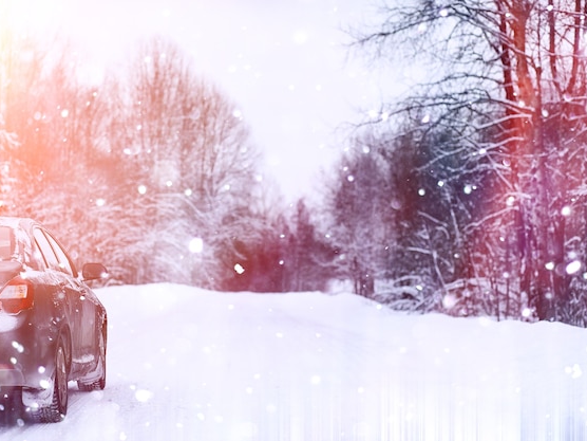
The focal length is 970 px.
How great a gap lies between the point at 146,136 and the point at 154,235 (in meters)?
9.22

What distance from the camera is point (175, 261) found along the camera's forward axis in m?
54.0

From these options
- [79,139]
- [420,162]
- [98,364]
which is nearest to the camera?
[98,364]

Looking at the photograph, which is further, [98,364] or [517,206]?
[517,206]

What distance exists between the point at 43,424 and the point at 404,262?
2832 cm

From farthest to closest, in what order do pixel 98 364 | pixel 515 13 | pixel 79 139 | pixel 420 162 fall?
pixel 79 139
pixel 420 162
pixel 515 13
pixel 98 364

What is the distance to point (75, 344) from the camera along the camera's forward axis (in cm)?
844

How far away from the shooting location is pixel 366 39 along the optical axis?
18.7 metres

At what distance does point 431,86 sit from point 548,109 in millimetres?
2331

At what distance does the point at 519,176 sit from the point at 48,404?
1463 centimetres

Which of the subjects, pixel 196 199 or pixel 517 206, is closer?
pixel 517 206

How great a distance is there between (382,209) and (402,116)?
39.2 metres

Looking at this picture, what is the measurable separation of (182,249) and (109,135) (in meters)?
8.65

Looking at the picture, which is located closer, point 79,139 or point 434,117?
point 434,117

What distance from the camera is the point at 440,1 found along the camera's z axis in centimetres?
1807

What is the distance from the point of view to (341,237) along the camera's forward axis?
74.8 metres

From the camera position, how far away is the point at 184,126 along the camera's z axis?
60891 mm

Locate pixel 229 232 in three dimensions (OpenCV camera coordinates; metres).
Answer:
(-4.03, 0.73, 60.96)

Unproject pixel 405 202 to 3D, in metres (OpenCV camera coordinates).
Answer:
(3.58, -0.57, 30.79)

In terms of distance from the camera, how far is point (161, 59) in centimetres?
6126

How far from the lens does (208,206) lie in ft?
197

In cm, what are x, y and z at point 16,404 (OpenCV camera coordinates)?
(-213, 141, 744)

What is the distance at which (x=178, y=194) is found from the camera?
55.8 m
